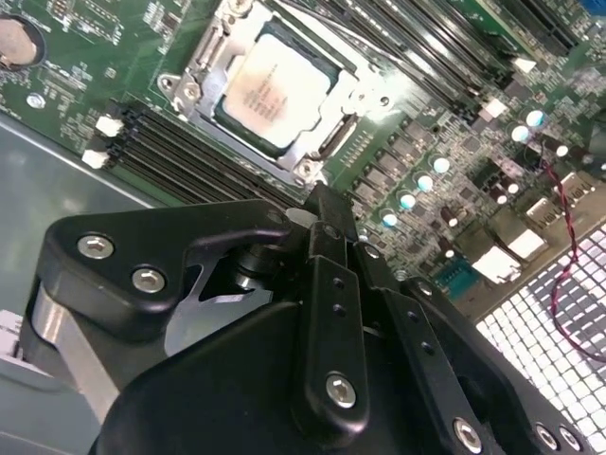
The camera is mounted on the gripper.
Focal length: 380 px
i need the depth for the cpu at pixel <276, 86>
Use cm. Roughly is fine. approx. 18cm
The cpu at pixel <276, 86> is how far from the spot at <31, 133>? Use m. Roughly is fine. approx. 0.14m
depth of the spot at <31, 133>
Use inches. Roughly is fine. approx. 8in
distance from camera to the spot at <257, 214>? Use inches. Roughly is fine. approx. 4in
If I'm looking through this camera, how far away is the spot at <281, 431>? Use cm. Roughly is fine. approx. 6cm
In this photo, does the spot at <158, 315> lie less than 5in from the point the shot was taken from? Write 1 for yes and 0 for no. 1
